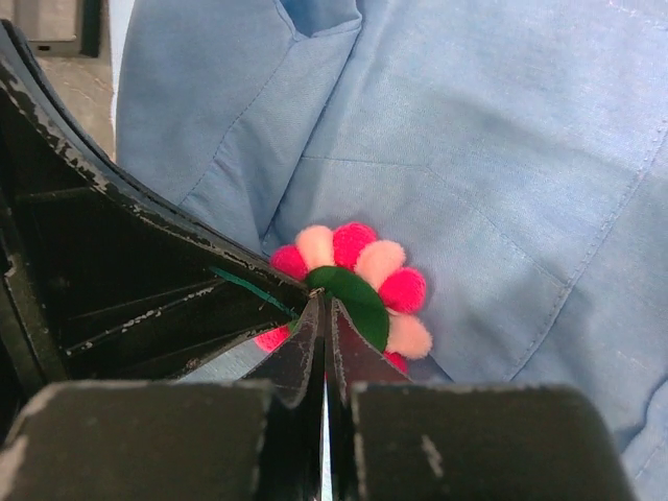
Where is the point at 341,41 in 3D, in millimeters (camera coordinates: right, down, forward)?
(4, -77, 152)

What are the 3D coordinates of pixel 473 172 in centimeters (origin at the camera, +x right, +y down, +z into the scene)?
(4.7, -2.5, 13.5)

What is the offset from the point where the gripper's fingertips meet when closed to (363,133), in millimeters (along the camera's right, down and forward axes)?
(14, -64, 3)

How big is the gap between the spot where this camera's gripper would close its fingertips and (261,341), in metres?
0.027

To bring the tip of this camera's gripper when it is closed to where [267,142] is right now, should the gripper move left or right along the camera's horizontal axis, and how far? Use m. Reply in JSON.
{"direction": "left", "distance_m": 0.023}

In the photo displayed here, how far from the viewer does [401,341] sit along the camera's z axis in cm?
13.8

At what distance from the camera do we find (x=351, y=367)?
3.39 inches

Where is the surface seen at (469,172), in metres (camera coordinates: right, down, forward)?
(0.045, -0.025, 0.136)

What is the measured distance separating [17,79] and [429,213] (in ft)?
0.385

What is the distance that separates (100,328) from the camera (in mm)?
111

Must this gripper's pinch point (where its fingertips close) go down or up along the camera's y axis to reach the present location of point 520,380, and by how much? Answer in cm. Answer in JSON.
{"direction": "down", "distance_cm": 2.1}

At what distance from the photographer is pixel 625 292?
11.6cm

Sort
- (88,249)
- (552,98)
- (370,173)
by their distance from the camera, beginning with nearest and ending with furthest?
(88,249) < (552,98) < (370,173)

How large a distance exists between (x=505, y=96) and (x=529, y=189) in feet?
0.100

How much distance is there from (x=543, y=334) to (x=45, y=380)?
14.1cm

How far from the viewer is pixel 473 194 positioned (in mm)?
135

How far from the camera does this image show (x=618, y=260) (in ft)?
0.383

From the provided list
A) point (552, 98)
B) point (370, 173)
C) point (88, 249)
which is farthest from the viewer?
point (370, 173)

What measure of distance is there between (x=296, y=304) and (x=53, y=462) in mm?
114

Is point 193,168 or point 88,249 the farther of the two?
point 193,168

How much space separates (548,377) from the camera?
12.5cm

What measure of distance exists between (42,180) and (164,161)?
6.0cm

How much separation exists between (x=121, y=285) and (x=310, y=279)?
2.47 inches

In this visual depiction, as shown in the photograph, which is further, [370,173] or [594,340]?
[370,173]

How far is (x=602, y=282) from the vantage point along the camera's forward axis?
11.8 centimetres

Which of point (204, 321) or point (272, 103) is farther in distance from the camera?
point (272, 103)

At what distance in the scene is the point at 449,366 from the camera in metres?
0.139
